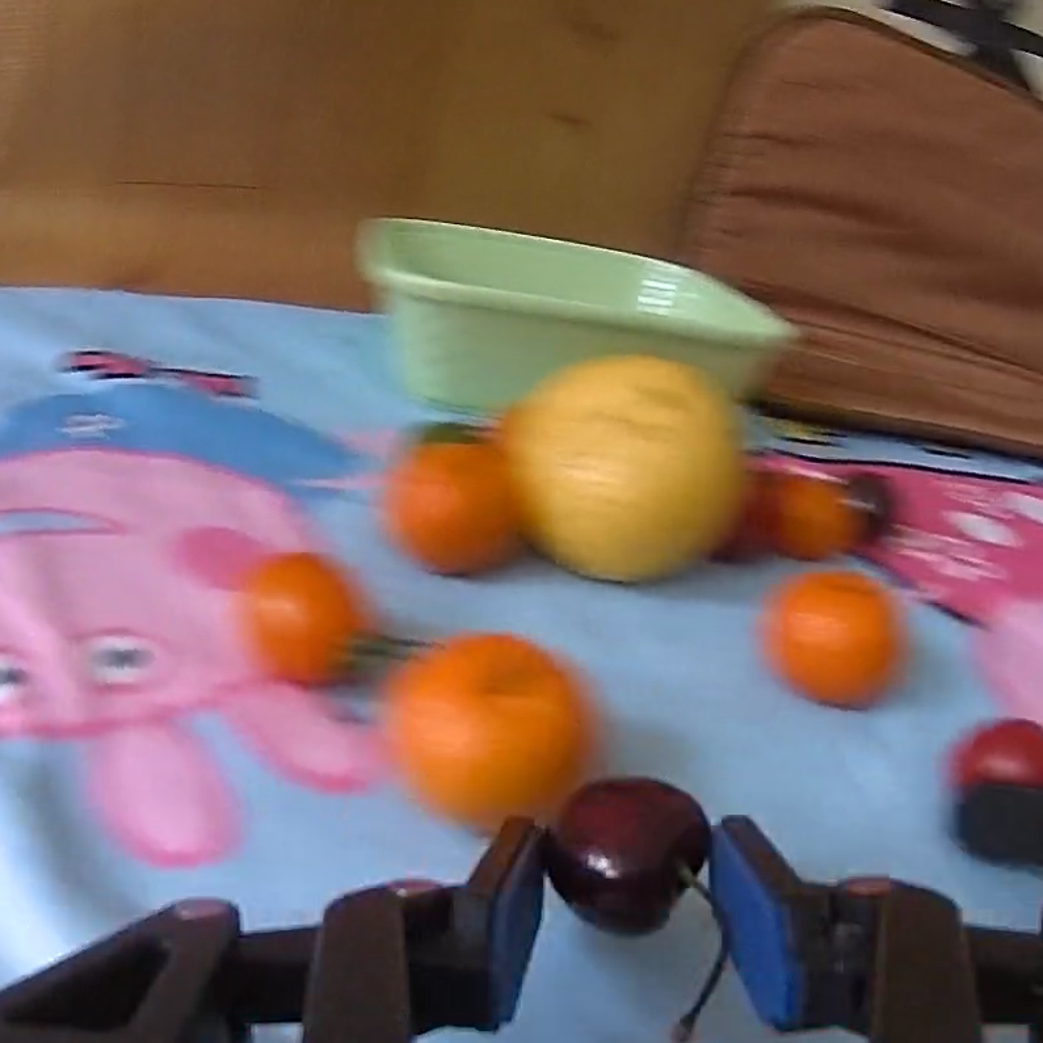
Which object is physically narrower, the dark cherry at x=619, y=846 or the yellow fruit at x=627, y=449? The dark cherry
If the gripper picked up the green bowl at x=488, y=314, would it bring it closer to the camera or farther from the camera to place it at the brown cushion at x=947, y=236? Farther
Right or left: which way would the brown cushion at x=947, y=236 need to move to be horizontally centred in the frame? Left
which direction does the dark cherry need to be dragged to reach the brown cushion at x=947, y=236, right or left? Right
